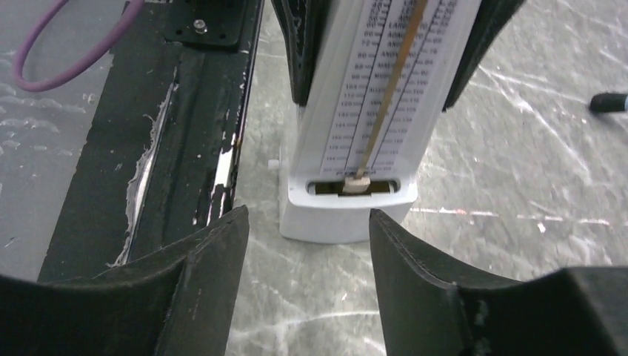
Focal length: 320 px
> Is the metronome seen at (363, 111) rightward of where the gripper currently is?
Yes.
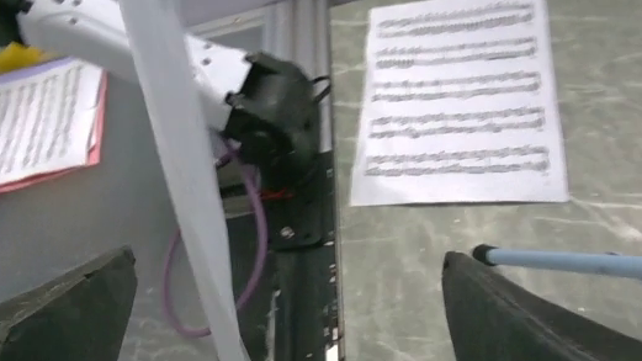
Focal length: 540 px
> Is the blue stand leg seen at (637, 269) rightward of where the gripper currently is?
Yes.
